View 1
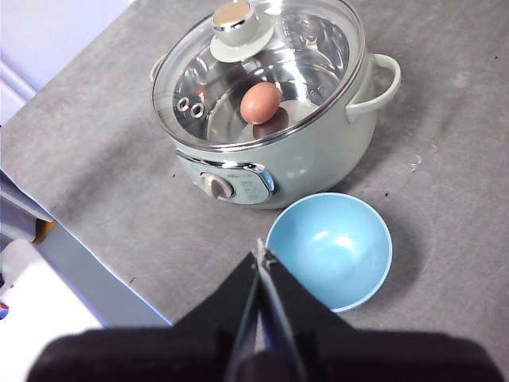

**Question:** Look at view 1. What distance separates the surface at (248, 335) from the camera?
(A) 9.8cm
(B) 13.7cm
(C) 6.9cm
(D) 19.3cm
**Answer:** A

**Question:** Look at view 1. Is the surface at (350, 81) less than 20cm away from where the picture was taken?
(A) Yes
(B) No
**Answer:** B

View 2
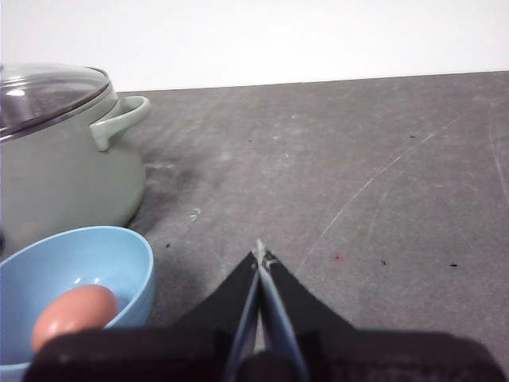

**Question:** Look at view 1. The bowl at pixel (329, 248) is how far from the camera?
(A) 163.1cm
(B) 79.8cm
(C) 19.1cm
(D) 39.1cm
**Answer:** D

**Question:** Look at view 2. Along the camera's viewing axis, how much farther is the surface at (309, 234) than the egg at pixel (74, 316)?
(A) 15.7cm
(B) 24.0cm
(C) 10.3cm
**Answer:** C

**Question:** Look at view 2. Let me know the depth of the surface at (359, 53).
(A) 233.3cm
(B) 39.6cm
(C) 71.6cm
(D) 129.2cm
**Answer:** C

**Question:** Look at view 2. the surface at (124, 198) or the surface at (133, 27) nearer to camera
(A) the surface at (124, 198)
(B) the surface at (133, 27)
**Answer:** A

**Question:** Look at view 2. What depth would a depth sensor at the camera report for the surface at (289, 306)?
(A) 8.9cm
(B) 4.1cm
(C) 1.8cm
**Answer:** A

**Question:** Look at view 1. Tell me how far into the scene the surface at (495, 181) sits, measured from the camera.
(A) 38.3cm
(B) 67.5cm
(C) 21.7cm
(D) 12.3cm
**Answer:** A

